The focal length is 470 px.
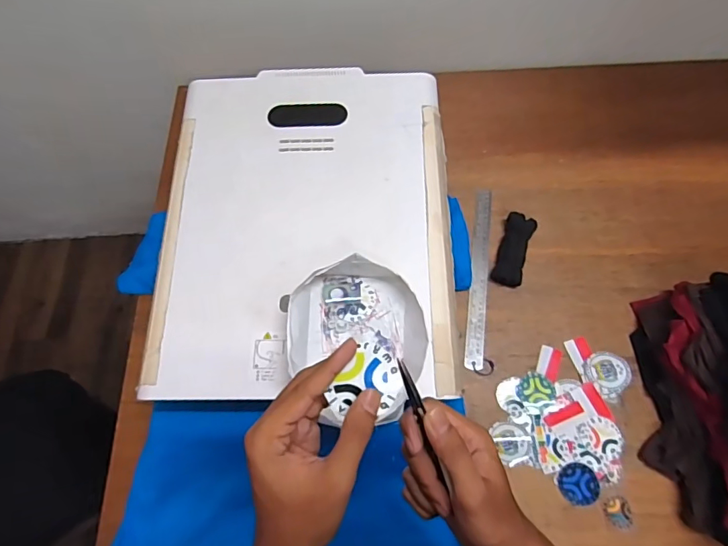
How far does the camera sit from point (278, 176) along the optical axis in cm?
67.6

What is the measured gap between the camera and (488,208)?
0.84m

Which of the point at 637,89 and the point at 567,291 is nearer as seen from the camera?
the point at 567,291

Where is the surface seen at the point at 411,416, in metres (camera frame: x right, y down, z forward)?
(0.036, 0.109, 0.361)

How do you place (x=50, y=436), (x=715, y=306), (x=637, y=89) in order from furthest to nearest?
(x=50, y=436) > (x=637, y=89) > (x=715, y=306)

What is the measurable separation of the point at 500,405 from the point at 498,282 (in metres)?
0.20

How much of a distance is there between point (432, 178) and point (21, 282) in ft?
5.70

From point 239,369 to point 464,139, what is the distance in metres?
0.60

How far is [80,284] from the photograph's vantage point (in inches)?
67.16

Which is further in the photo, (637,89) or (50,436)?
(50,436)

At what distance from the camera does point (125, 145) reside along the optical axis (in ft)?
5.37

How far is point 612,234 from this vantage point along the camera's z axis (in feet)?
2.67

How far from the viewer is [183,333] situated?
0.60 metres

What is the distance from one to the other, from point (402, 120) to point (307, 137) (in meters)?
0.15

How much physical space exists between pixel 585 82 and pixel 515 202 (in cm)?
31.8

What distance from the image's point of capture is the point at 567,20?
0.91m

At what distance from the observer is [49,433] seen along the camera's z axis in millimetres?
1021

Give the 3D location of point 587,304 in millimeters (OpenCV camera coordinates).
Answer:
(364, 50, 772)

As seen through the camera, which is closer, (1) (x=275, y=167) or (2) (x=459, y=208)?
(1) (x=275, y=167)

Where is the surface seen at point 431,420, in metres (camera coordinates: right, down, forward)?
(0.048, 0.106, 0.339)

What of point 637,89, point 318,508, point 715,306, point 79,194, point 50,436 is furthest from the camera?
point 79,194

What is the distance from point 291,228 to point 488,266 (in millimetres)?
351

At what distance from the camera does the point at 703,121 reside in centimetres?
90.8
